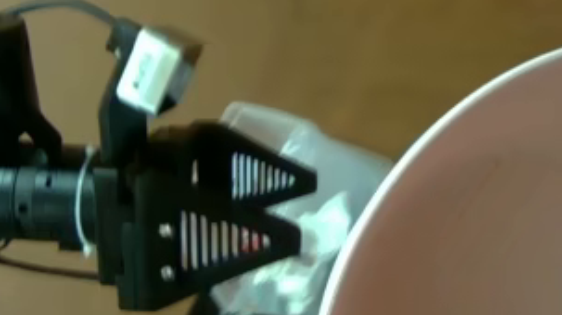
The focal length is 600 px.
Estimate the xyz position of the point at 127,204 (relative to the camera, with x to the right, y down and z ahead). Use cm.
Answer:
(-7.2, 2.2, 29.0)

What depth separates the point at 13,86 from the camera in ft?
1.03

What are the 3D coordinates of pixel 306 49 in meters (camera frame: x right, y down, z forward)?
(0.042, -0.172, 0.946)

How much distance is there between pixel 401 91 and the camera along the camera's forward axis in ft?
2.06

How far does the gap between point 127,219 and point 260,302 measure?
36.2 cm

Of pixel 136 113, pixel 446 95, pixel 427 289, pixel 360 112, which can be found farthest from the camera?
pixel 360 112

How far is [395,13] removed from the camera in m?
0.72

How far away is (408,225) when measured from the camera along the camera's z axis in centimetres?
12.7

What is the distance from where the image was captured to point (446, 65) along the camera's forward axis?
0.57 m

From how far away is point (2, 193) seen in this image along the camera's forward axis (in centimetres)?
32.1

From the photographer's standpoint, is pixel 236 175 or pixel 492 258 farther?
pixel 236 175

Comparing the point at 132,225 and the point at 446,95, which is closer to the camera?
the point at 132,225

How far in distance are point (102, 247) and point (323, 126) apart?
504 mm

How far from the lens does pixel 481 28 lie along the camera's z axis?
1.783 feet

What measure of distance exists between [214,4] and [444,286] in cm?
97.7

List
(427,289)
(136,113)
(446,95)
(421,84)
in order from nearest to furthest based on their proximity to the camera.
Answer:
(427,289), (136,113), (446,95), (421,84)

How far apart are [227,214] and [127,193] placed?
0.05m

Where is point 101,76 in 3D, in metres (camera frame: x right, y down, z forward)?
(-0.300, -0.136, 1.023)

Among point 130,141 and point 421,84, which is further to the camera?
point 421,84

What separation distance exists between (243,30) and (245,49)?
33 mm

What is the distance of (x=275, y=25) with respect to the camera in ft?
3.55

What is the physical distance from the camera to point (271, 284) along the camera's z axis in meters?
0.62

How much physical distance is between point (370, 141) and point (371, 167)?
0.179ft
